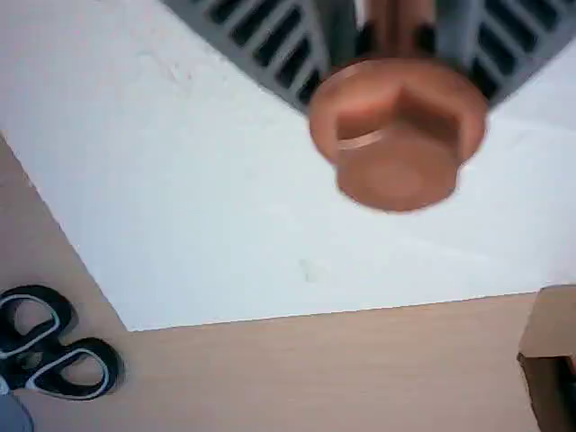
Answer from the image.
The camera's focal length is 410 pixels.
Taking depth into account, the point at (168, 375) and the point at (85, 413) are two inches apart.
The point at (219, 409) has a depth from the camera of ten inches.
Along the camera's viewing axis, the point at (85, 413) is nine inches out.
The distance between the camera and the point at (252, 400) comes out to ten inches.
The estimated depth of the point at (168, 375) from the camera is ten inches.
